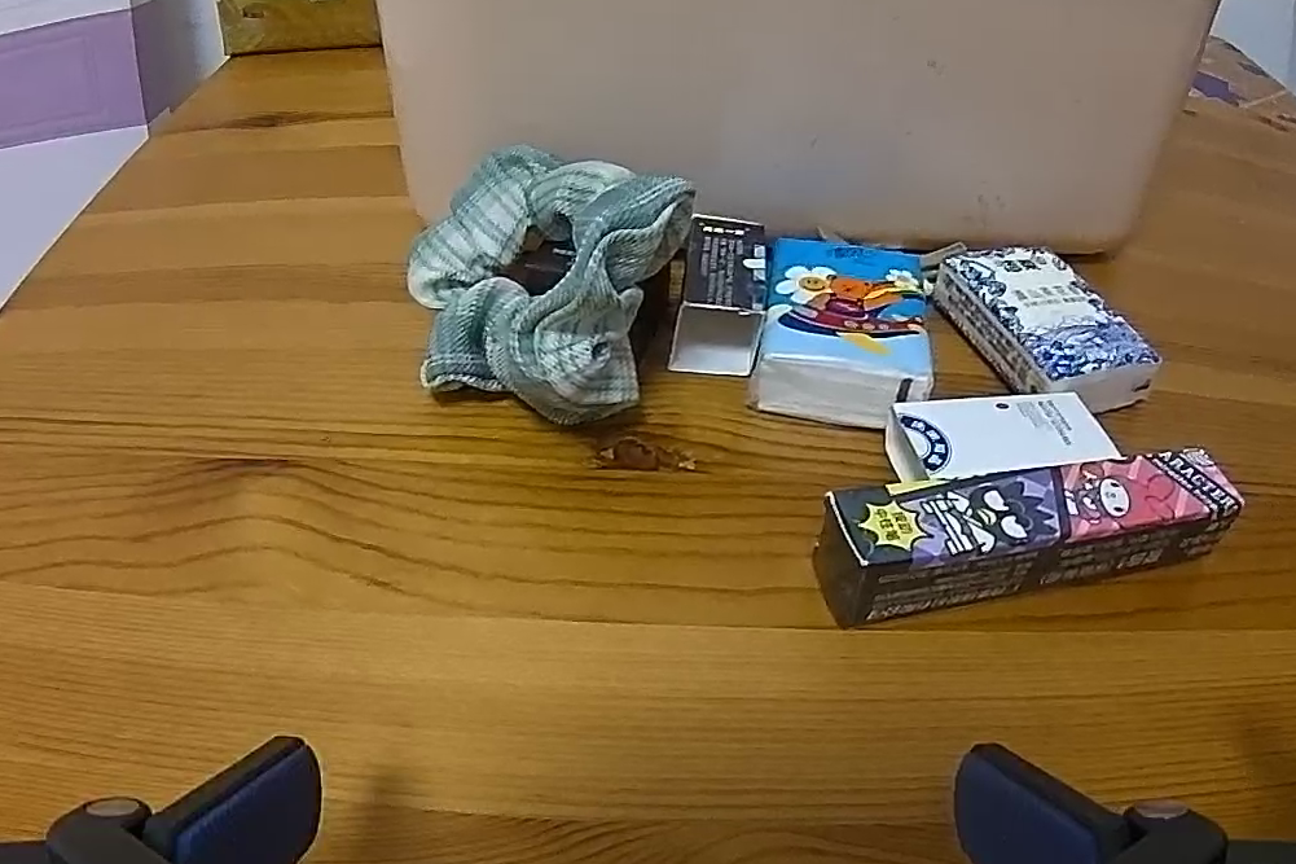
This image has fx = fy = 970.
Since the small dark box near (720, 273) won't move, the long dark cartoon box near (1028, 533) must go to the left in the image to meet it.
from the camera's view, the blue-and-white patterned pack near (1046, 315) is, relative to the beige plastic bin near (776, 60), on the right.
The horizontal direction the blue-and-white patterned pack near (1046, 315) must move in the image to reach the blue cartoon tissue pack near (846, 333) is left.
